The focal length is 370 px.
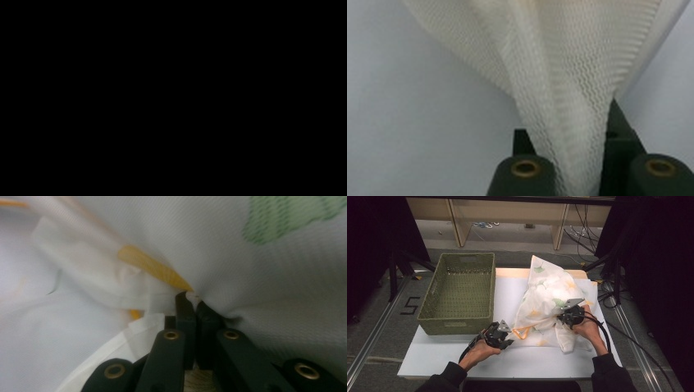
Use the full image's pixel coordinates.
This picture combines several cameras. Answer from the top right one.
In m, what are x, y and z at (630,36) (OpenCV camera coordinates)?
(0.030, -0.017, 0.097)

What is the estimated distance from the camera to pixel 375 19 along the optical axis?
0.145 metres

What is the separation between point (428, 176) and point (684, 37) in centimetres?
10.7

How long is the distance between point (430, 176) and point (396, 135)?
1.9cm

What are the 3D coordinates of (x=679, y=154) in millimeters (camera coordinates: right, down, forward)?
(55, 19, 124)

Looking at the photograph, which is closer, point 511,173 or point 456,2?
point 511,173

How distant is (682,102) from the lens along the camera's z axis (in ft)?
0.426

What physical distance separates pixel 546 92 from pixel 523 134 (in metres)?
0.013

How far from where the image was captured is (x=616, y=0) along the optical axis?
0.098 m

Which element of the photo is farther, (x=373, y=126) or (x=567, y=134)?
(x=373, y=126)

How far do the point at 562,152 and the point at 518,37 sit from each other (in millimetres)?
30

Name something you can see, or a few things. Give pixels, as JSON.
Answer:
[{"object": "mesh", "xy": [562, 77]}]

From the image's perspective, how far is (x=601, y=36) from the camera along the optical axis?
0.093 m

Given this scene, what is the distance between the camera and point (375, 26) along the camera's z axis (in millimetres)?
143

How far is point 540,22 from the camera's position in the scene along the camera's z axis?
9.2 cm

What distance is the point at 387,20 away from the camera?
144 mm

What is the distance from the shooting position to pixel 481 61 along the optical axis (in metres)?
0.119

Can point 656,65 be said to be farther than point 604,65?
Yes
